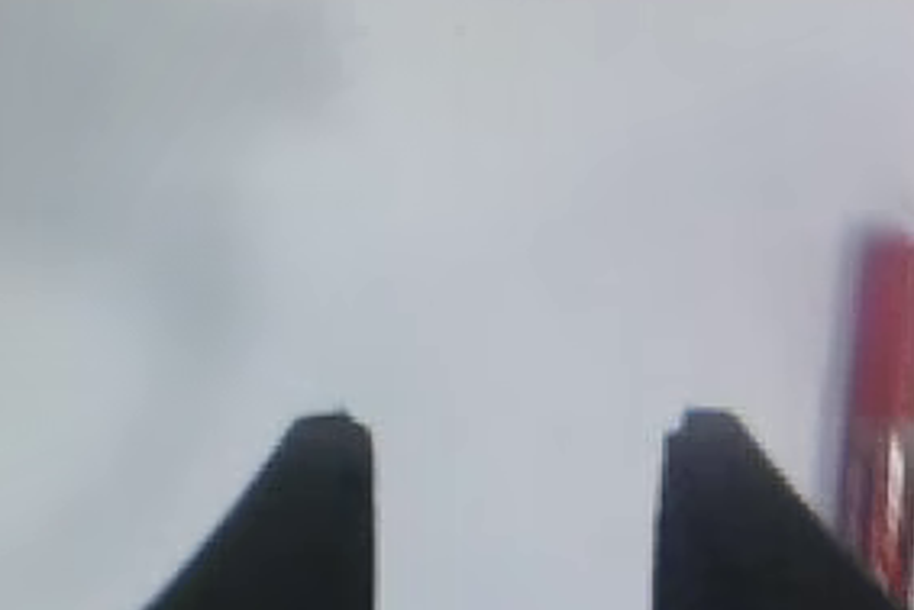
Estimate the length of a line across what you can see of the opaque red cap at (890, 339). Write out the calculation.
Real size ~ 3.2 cm
Endpoints: (886, 422), (896, 235)
Size in pixels = sqrt((896 - 886)**2 + (422 - 235)**2) = 187 px
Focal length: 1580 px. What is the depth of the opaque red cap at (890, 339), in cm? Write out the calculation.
Depth = focal length * real size / size in pixels = 1580 * 3.2 / 187 = 27.0 cm
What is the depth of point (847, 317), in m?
0.282
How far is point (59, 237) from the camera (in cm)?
27.1
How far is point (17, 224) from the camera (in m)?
0.271
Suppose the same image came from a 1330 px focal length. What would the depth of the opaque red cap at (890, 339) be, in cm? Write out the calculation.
Depth = focal length * real size / size in pixels = 1330 * 3.2 / 187 = 22.8 cm
